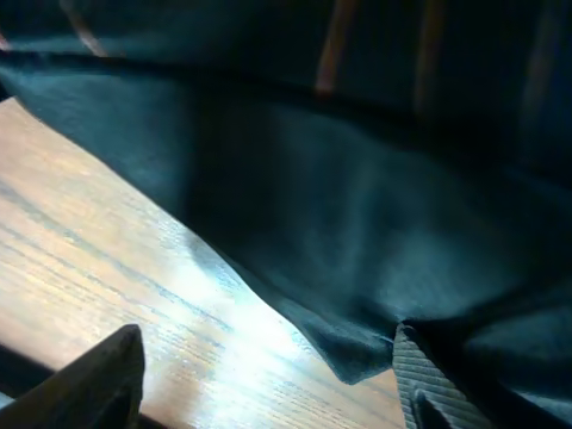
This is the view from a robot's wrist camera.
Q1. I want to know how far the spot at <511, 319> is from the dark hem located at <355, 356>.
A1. 4.3 centimeters

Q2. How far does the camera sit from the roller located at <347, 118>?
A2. This image doesn't seem to have a roller in it.

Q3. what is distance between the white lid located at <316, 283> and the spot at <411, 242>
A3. This photo doesn't show any white lid.

